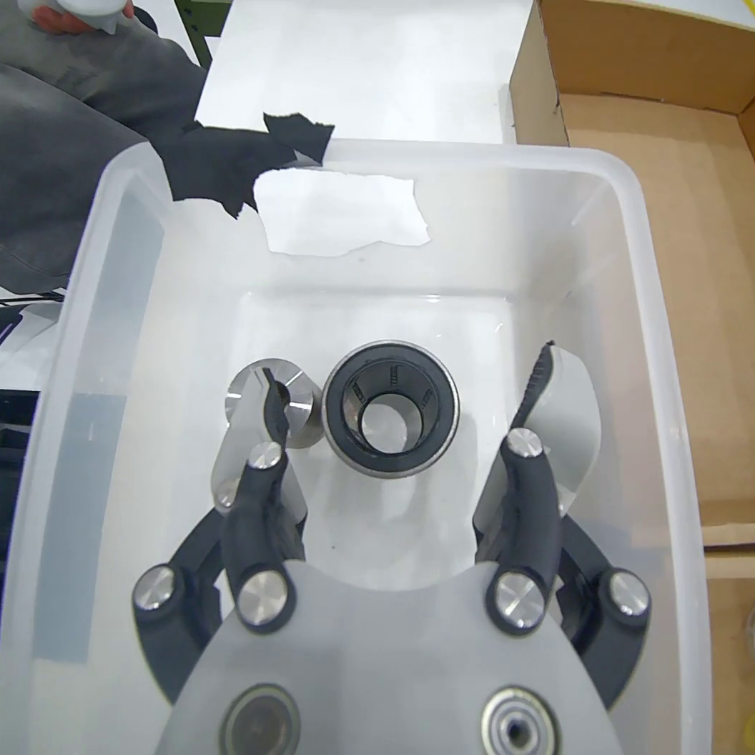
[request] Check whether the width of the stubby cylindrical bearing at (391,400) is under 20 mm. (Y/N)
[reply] N.
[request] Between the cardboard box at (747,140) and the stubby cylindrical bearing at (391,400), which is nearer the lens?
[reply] The stubby cylindrical bearing.
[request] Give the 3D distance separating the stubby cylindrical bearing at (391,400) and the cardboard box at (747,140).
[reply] Approx. 0.36 m.
